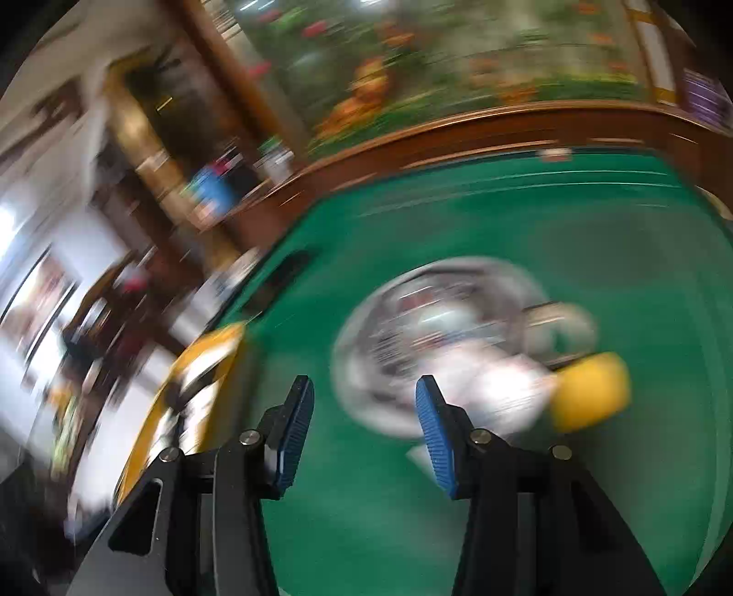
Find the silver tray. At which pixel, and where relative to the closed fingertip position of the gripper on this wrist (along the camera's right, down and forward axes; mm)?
[366, 330], offset (0, -14, 158)

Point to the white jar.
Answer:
(503, 390)

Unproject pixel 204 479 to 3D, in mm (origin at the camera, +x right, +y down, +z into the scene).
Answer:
(-46, 49, 60)

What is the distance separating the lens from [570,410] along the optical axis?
124 millimetres

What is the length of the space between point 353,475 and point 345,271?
267 millimetres

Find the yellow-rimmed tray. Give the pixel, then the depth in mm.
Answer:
(206,358), 347 mm

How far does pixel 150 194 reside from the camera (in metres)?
2.782

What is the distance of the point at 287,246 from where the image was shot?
0.562m

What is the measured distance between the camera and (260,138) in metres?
1.358

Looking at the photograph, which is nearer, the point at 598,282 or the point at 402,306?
the point at 598,282

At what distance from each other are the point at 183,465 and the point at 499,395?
0.514 feet

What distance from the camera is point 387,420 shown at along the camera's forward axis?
0.207 m

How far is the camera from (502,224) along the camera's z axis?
30.6cm

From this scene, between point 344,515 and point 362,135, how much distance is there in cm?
136.0

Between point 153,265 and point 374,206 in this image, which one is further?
point 153,265

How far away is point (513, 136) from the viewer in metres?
0.842

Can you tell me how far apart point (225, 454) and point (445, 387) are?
0.140 meters

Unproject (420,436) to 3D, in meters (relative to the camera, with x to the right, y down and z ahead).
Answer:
(0.040, 0.093, 0.186)

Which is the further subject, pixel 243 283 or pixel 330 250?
pixel 243 283

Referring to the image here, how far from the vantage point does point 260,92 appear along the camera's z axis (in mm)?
1071
